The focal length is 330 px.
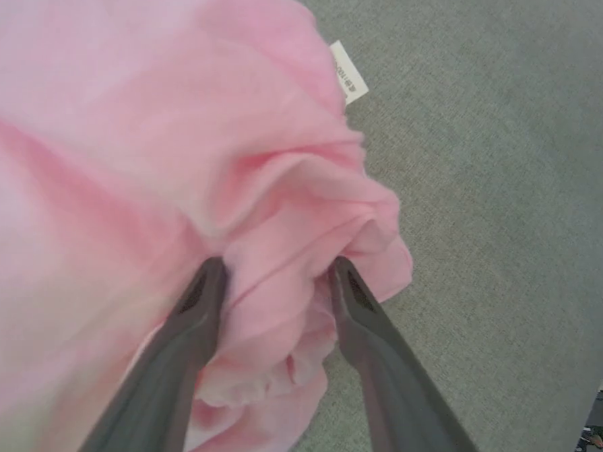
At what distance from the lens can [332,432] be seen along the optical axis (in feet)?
0.422

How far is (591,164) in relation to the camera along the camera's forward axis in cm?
21.2

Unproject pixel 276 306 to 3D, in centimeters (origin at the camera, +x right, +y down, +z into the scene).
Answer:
(-0.7, 2.3, 9.3)

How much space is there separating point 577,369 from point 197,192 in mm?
202

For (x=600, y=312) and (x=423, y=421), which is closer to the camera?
(x=423, y=421)

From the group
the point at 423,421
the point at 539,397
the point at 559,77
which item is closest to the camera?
the point at 423,421

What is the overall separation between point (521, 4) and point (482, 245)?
0.202m

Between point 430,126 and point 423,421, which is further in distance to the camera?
point 430,126

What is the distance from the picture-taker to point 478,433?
14.6 centimetres

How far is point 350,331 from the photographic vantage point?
0.082 metres

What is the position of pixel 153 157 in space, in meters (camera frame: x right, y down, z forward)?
(-0.044, -0.020, 0.097)

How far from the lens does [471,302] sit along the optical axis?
161 millimetres

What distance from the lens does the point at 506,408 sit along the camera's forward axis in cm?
15.3

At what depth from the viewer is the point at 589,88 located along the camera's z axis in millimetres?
235

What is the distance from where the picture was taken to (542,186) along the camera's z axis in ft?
0.636

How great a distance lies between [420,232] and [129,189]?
0.126 m

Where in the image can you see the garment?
(96,152)

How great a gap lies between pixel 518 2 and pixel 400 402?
302 millimetres
